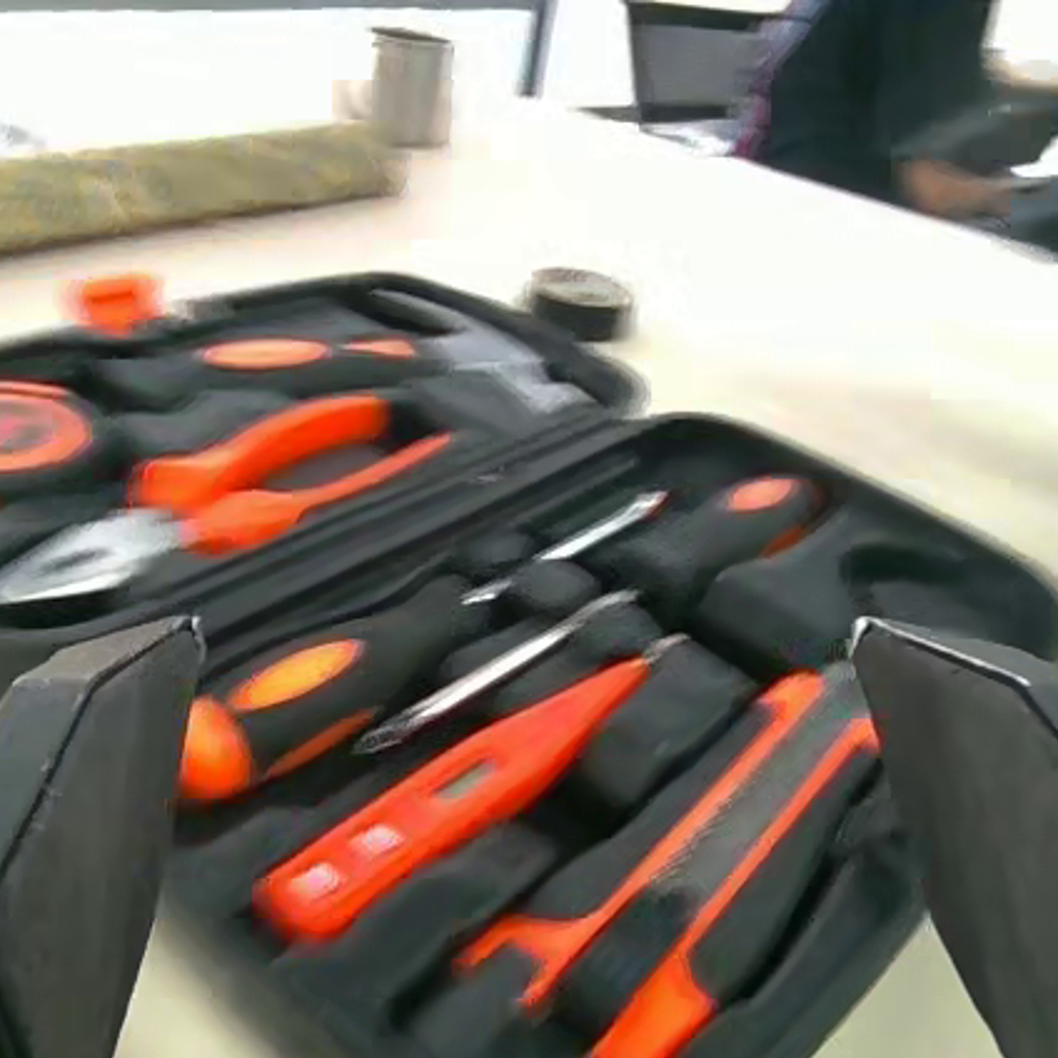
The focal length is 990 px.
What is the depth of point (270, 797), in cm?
20.2
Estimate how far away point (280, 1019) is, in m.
0.153
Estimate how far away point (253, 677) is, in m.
0.209
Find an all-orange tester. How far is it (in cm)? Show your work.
Location: (452, 787)
Edges: (434, 760), (484, 832)
Span in pixels = sqrt((484 - 434)**2 + (832 - 760)**2) = 88 px
Real span ~ 1.7 cm
Depth = focal length * real span / span in pixels = 990 * 1.7 / 88 = 19.1 cm
